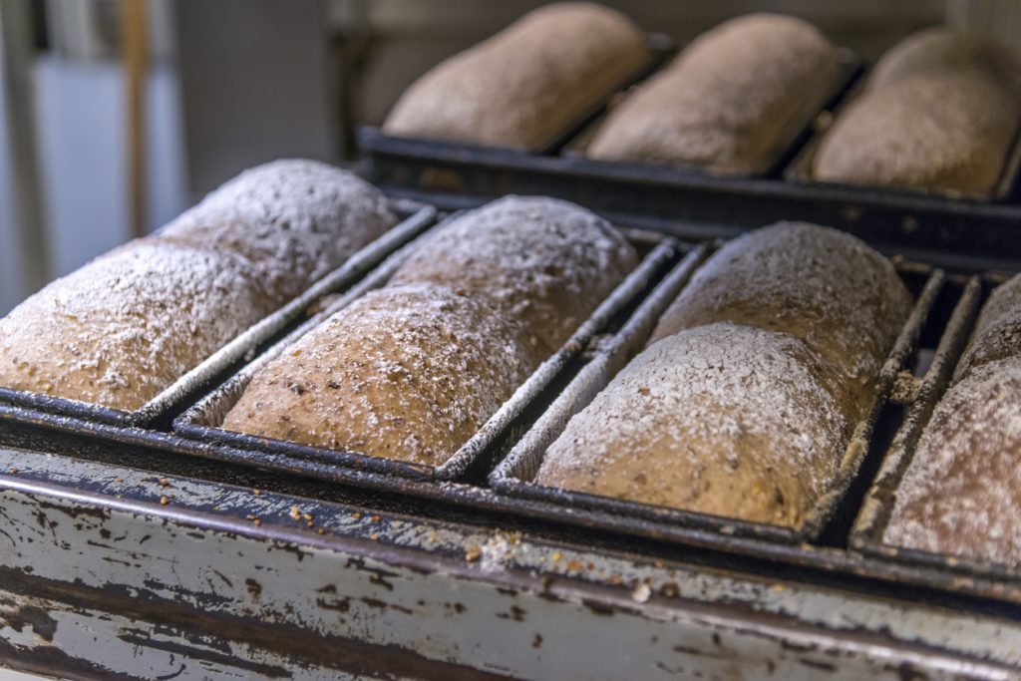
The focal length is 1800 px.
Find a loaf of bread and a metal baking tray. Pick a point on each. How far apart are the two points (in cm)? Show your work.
Loaf of bread: pixel (441, 335), depth ≈ 83.6 cm
Metal baking tray: pixel (488, 432), depth ≈ 77.0 cm
Gap across the image ≈ 4.7 cm
Depth gap = 83.6 − 77.0 = 6.6 cm
Straight-line distance = √(gap across the image² + depth gap²) = √(4.7² + 6.6²) = 8.1 cm
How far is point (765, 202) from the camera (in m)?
1.026
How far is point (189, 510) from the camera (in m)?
0.736
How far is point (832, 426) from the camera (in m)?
0.787
